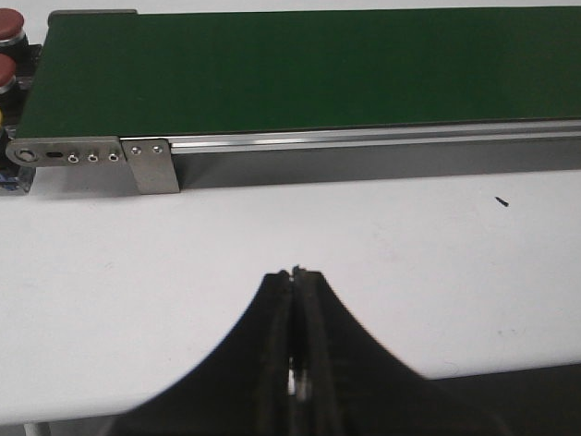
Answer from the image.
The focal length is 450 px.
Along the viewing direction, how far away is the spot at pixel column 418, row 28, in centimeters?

Roughly 41.6 centimeters from the viewpoint.

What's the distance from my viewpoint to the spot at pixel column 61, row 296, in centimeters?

About 34.0 centimeters from the camera.

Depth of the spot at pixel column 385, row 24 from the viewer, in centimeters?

Roughly 41.7 centimeters.

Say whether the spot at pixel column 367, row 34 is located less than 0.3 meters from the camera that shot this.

No

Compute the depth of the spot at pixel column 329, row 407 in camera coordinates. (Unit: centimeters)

That's 6.6 centimeters.

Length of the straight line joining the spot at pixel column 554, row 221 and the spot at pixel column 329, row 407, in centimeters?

Approximately 39.8 centimeters.

